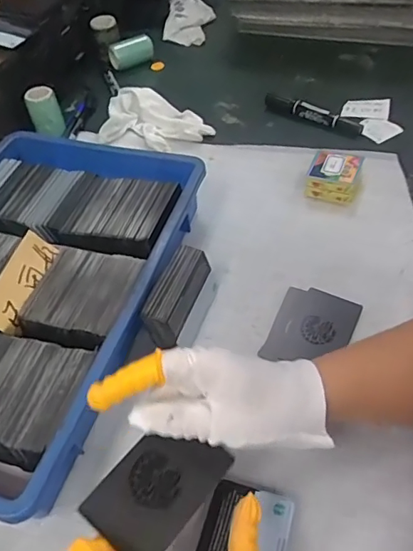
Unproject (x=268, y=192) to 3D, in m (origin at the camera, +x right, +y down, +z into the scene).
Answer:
(0.072, -0.098, 0.585)

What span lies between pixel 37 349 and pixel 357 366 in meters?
0.248

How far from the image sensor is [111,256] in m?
0.465

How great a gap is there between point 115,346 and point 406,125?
1.547ft

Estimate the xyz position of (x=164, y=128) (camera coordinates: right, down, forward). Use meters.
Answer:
(-0.055, -0.194, 0.658)

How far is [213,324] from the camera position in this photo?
467mm

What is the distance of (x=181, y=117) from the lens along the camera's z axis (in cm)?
67.2

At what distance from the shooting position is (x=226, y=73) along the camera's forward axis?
2.469 ft

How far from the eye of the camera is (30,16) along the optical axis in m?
0.686

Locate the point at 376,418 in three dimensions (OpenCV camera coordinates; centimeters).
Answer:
(12.4, 10.4, 36.7)

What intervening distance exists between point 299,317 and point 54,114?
432mm

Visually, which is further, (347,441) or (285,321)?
(285,321)

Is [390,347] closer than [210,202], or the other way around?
[390,347]

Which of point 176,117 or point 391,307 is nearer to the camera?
point 391,307

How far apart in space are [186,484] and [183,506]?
0.040 feet

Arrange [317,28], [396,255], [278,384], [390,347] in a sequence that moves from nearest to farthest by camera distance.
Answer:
[278,384]
[390,347]
[396,255]
[317,28]

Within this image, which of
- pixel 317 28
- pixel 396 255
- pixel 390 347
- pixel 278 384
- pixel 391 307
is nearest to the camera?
pixel 278 384

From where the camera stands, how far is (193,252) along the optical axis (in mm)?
464

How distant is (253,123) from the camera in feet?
2.212

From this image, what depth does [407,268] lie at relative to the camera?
491 mm

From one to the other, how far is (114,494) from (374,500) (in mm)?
187

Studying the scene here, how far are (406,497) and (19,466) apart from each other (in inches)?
11.49

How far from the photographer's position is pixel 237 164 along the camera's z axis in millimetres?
623
